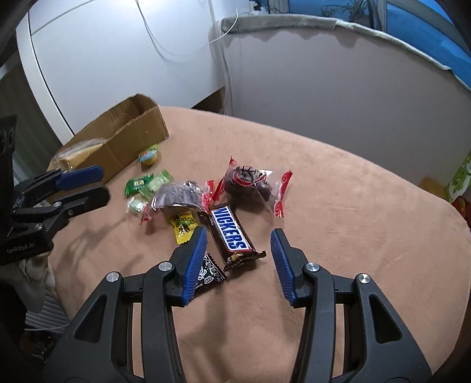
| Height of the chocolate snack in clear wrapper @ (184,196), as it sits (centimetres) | 2.8 |
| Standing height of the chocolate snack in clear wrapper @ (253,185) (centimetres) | 3.3 |
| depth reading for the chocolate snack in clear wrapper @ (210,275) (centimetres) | 14.5 |
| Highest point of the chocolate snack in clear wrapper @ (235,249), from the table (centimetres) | 1.9 |
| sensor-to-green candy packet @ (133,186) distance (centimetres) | 22.5 |
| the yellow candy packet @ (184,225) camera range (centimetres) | 17.4 |
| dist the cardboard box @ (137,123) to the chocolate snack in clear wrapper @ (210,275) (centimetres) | 23.4 |
